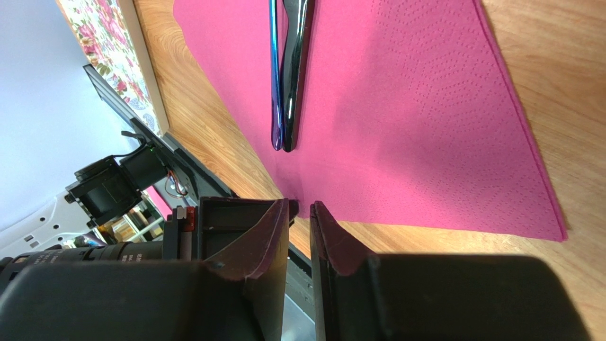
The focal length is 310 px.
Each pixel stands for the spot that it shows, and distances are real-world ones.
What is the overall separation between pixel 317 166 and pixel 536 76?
138 mm

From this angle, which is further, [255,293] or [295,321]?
[295,321]

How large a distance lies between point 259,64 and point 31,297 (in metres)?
0.185

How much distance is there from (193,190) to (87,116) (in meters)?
0.417

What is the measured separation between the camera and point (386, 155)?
0.162 m

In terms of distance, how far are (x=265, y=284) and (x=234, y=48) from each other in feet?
0.590

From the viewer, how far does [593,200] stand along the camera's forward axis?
0.343ft

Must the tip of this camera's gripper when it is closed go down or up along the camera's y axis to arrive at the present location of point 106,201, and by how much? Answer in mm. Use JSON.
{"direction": "down", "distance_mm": 31}

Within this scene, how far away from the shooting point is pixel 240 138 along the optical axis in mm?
284

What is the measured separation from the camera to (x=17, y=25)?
0.528 m

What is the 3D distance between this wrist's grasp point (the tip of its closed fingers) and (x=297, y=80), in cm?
7.0

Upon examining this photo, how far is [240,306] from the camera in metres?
0.051

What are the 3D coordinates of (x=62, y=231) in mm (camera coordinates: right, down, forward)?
(-327, 86, 418)

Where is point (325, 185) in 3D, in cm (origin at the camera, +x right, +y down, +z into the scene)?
(1.9, 1.2, 22.2)

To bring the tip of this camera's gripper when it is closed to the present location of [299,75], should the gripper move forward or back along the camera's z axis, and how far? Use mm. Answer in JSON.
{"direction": "forward", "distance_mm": 19}

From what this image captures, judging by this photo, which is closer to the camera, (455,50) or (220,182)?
(455,50)

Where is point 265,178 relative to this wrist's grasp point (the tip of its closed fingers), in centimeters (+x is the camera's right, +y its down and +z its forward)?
(-3.2, -0.9, 14.5)

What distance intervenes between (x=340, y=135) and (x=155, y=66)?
0.260 metres

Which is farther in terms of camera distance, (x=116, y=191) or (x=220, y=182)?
(x=116, y=191)

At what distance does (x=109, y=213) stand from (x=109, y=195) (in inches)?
1.06

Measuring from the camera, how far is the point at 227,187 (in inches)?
16.09

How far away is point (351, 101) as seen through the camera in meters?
0.158

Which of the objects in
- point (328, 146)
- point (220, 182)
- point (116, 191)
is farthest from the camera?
point (116, 191)

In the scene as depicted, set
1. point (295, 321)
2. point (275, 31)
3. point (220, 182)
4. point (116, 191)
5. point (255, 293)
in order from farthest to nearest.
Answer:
point (295, 321) > point (116, 191) > point (220, 182) > point (275, 31) > point (255, 293)

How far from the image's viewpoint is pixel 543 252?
12.8cm

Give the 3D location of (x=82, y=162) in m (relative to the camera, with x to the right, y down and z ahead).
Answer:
(-0.551, -0.018, 0.770)

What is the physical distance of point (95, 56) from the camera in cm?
48.8
